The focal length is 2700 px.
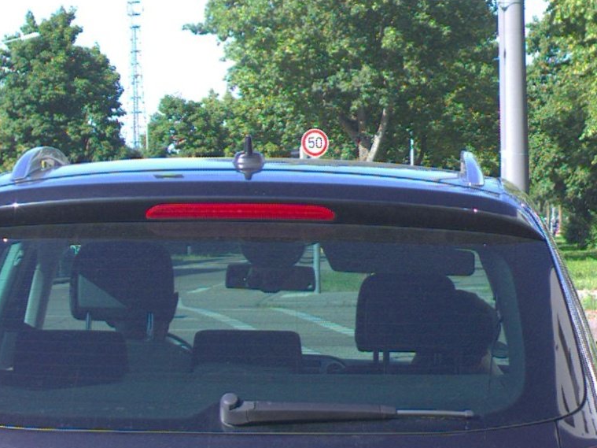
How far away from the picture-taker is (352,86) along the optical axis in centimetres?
6907

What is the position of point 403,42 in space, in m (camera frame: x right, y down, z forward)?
(2.63, -4.53, 67.98)

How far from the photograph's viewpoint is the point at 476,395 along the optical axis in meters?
4.94

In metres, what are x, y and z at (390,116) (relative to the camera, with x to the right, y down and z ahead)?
(2.37, -2.77, 69.77)

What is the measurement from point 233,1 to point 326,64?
324cm

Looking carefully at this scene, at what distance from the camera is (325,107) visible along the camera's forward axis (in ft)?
227

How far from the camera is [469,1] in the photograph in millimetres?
67026

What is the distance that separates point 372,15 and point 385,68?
55.5 inches

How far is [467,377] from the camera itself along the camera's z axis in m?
4.90

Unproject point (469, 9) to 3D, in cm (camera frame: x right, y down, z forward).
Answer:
(434, -538, 6810)

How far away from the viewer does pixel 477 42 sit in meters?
68.5

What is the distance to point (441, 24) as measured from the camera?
67.0m

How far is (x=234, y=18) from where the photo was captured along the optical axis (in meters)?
71.2

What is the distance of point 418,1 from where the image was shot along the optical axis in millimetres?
66818

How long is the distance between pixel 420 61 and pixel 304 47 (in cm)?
432
